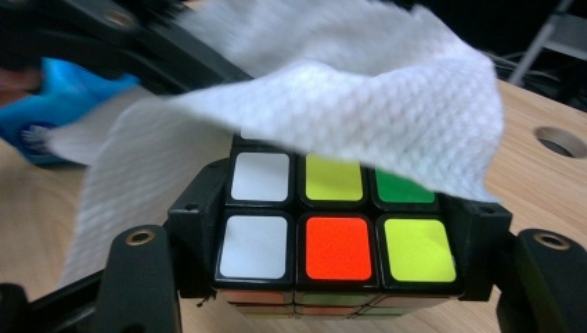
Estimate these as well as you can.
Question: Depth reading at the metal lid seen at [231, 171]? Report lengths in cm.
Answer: not in this picture

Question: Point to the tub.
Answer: no tub in this image

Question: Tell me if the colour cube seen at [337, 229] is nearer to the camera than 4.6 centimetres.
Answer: no

